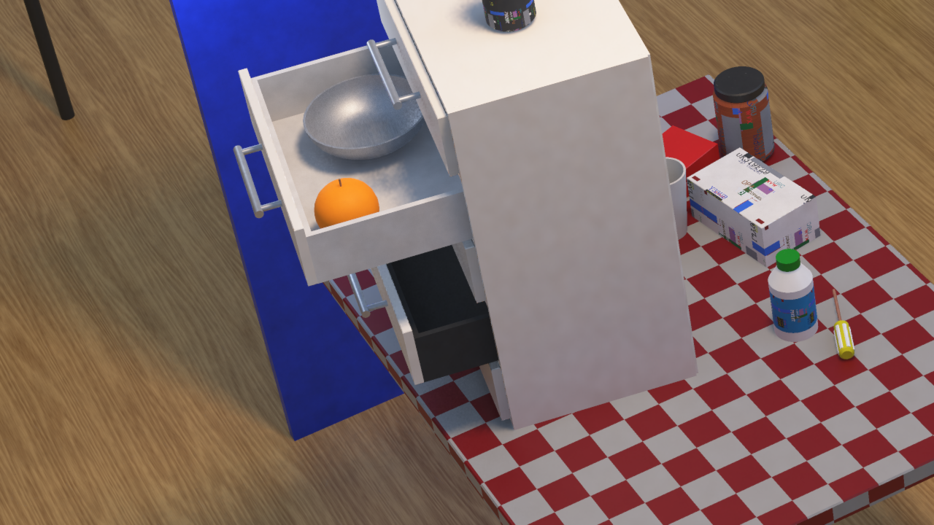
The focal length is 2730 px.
The picture puts the screwdriver at (843,335) at a depth of 3.4 meters.
The picture puts the spot at pixel (344,148) at a depth of 3.4 meters.
The picture puts the jar at (743,112) at a depth of 3.7 meters.
The picture puts the spot at pixel (731,139) at a depth of 3.7 meters.
The picture puts the bottle at (792,298) at a depth of 3.4 meters.
The picture puts the bowl at (362,118) at a depth of 3.5 meters.
